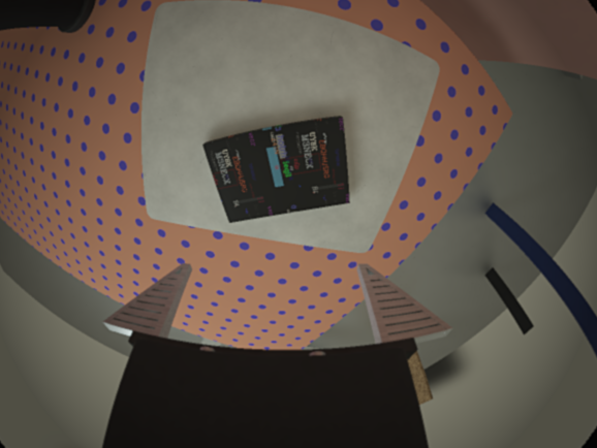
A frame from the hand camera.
straight-line distance the spot at 334,89 to the book @ 281,168 - 13.3 centimetres.
viewer distance to the book @ 281,168 - 31.2 centimetres.
depth to the spot at 250,51 - 22.9 centimetres.
the spot at 293,163 distance from viewpoint - 30.8 centimetres.
the spot at 105,145 depth estimate - 27.3 centimetres.
depth to the spot at 187,140 - 29.1 centimetres.
